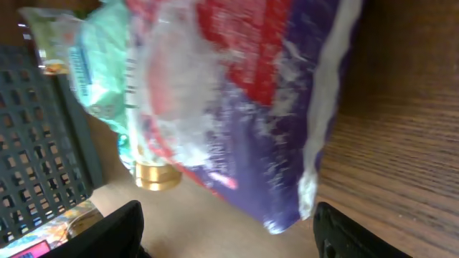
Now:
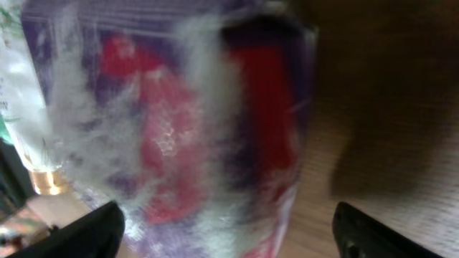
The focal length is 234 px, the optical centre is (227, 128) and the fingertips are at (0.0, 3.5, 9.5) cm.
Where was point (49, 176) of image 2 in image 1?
[153, 171]
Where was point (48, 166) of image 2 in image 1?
[157, 162]
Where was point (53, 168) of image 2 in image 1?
[161, 164]
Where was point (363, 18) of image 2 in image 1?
out of view
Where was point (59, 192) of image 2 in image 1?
[159, 190]
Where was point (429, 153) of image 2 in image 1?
out of view
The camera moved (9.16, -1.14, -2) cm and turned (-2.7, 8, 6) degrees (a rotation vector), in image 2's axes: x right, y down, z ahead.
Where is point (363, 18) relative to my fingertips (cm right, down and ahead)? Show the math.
In image 1: out of view, so can't triangulate
Depth ≈ 7.5 cm
Right of the camera = (x - centre x) * depth / focal length = (363 - 227) * 7.5 / 234 = 4.4 cm
Down from the camera = (y - centre y) * depth / focal length = (18 - 128) * 7.5 / 234 = -3.5 cm
Offset = (right, down, depth) - fingertips = (4.4, -3.5, 7.5) - (0.0, 3.5, 9.5) = (4.4, -7.0, -2.0) cm
Between the fingers? no
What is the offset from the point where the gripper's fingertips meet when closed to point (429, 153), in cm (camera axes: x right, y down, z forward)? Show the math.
In image 1: out of view, so can't triangulate
Depth ≈ 7.9 cm
Right of the camera = (x - centre x) * depth / focal length = (429 - 227) * 7.9 / 234 = 6.8 cm
Down from the camera = (y - centre y) * depth / focal length = (153 - 128) * 7.9 / 234 = 0.8 cm
Offset = (right, down, depth) - fingertips = (6.8, 0.8, 7.9) - (0.0, 3.5, 9.5) = (6.8, -2.7, -1.6) cm
Between the fingers? no
